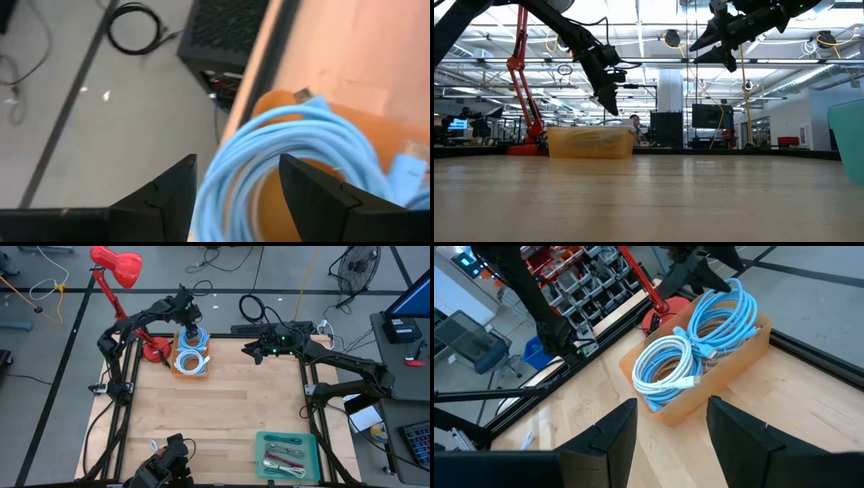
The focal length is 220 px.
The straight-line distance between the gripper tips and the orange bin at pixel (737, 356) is 29.2cm.
